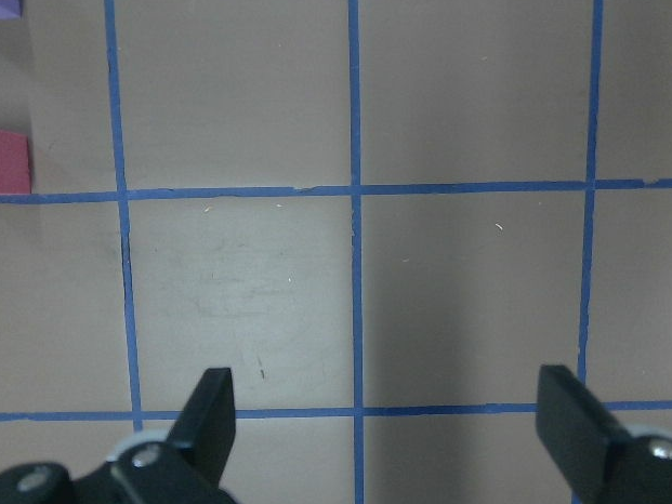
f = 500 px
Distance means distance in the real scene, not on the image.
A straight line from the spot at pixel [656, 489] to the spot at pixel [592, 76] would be 51.9 cm long.
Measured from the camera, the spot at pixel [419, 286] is 52.3 cm away.
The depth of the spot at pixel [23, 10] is 50.8 cm.
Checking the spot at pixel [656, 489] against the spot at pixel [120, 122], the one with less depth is the spot at pixel [656, 489].
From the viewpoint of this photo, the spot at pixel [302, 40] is 50.7 cm away.
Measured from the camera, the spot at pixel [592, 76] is 51.0 cm away.
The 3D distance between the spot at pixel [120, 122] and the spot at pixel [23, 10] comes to 14.7 cm.
